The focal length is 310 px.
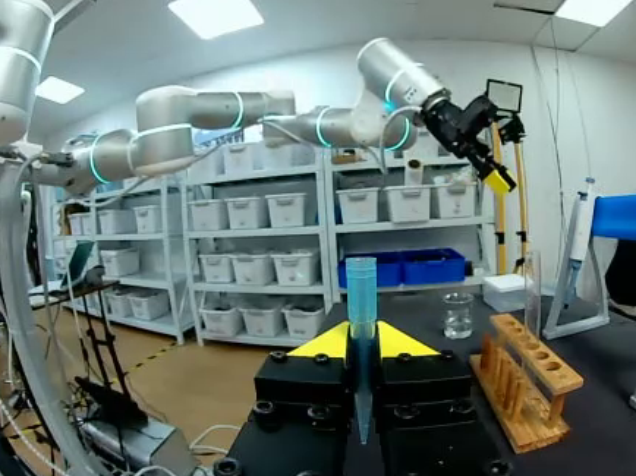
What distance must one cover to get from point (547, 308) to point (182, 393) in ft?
6.392

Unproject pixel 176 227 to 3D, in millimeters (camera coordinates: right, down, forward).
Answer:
(-1336, -73, 2697)

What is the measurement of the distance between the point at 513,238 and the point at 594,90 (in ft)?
6.262

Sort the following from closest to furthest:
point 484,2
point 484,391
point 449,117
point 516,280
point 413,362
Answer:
point 413,362 → point 484,391 → point 449,117 → point 516,280 → point 484,2

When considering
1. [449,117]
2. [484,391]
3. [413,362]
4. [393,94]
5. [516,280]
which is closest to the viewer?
[413,362]

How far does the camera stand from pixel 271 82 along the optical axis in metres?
2.675

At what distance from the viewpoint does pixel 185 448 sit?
860 millimetres

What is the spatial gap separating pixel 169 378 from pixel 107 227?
5.478ft

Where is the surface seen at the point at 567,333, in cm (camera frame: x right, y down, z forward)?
(47.0, 20.1, 43.3)

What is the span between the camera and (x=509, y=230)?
222.7cm

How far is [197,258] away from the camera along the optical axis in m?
2.778

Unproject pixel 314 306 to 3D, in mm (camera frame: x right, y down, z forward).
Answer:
(-37, 544, 2415)

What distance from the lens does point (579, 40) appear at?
1.699m

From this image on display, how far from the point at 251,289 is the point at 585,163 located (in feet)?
10.427

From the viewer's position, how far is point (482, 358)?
39.6 centimetres

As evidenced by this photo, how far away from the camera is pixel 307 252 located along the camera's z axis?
224.7cm

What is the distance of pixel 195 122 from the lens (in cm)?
60.4

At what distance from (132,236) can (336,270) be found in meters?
1.903

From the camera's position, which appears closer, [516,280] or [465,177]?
[516,280]

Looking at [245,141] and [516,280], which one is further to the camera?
[245,141]

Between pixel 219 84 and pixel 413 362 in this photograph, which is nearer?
pixel 413 362

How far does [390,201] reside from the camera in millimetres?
1932

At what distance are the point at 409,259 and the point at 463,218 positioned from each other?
22.92 inches
